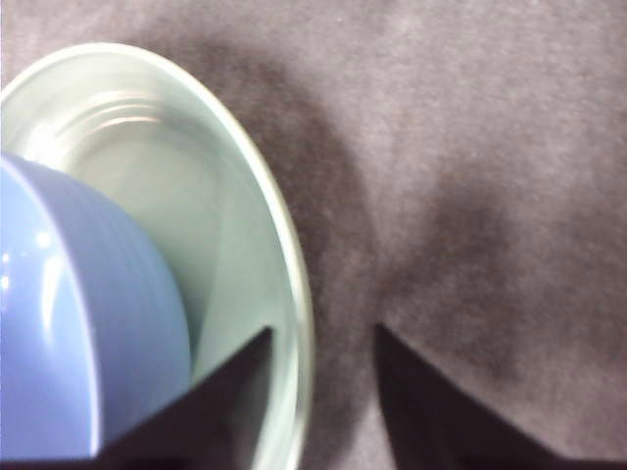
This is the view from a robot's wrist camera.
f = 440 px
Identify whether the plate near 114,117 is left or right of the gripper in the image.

left

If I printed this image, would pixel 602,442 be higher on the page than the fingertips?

no

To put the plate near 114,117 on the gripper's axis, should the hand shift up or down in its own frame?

up

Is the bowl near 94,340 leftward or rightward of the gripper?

left

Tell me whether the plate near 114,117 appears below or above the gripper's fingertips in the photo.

above

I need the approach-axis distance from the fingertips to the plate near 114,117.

about 7.9 cm

